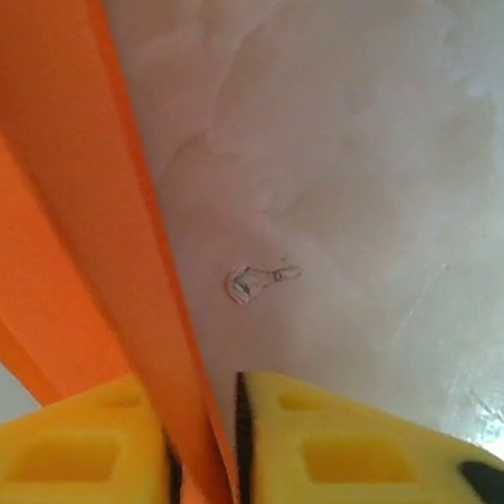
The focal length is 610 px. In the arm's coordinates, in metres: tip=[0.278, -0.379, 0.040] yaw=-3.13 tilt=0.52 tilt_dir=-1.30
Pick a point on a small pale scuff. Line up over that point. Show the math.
Small pale scuff: pixel (261, 281)
Going straight down, the gripper lands at: (231, 358)
Gap right in the image: about 0.005 m
Gap up in the image: about 0.016 m
Image right, in the arm's axes = (cos(yaw), sin(yaw)) = (cos(-3.13), sin(-3.13)) = (-1.000, -0.012)
Image up, in the arm's axes = (-sin(yaw), cos(yaw)) = (0.012, -1.000)
Move = gap right * image right + gap up * image up = 0.005 * (-1.000, -0.012) + 0.016 * (0.012, -1.000) = (-0.005, -0.016) m
Goal = tip + move = (0.278, -0.379) + (-0.005, -0.016) = (0.273, -0.395) m
Distance to move = sqrt((-0.005)^2 + (-0.016)^2) = 0.017 m
Already lined up (within 0.02 m)? 0.017 < 0.02, so yes
